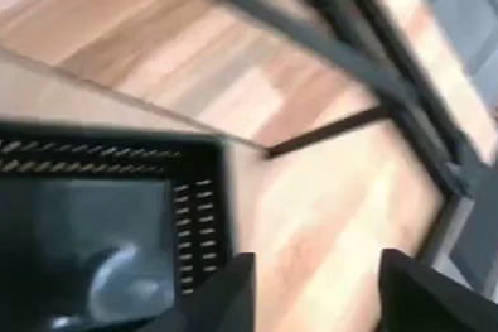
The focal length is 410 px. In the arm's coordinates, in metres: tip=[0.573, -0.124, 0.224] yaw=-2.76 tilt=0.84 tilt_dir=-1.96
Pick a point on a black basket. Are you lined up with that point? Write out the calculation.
Black basket: at (47, 248)
Where the gripper would land if lowered straight down: (98, 276)
Gap right in the picture ≈ -0.033 m
Gap up in the picture ≈ 0.017 m
Picture right, in the arm's axes = (cos(yaw), sin(yaw)) = (cos(-2.76), sin(-2.76)) = (-0.928, -0.372)
Picture up, in the arm's axes = (-sin(yaw), cos(yaw)) = (0.372, -0.928)
Move = gap right · picture right + gap up · picture up = -0.033 · (-0.928, -0.372) + 0.017 · (0.372, -0.928) = (0.037, -0.004) m
Target = tip + move = (0.573, -0.124) + (0.037, -0.004) = (0.610, -0.128) m
Distance to move = √(0.037² + (-0.004)²) = 0.037 m
Lined up (within 0.02 m)? 0.037 ≥ 0.02, so no
